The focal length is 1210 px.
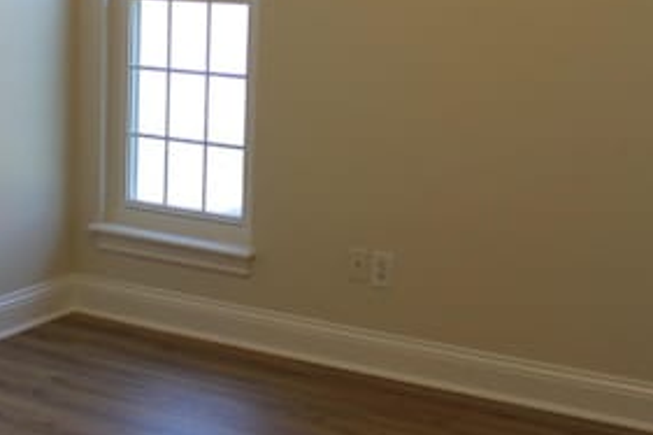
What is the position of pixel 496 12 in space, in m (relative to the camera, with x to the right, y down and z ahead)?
(0.57, -0.69, 4.08)

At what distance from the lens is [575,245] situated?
13.5 ft

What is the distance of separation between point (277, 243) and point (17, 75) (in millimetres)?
1199

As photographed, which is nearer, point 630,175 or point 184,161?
point 630,175

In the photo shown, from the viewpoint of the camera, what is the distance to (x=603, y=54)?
13.0ft

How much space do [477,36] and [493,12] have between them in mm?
96

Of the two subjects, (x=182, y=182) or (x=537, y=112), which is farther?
(x=182, y=182)

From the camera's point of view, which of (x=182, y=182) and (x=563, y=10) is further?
(x=182, y=182)

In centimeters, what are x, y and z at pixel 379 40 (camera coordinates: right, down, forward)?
(19, -63, 428)

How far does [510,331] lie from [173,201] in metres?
1.45

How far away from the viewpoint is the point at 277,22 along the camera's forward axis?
4.45 m

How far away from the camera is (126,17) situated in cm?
480

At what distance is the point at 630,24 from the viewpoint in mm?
3918

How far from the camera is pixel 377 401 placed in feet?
13.8

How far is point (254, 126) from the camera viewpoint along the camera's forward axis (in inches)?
180

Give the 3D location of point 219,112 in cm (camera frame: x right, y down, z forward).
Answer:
(-42, -41, 469)

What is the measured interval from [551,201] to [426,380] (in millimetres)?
796

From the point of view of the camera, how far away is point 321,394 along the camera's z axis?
4.24 metres

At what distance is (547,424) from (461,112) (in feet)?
3.51

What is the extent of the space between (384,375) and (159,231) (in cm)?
111

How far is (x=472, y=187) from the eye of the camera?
4.24 meters
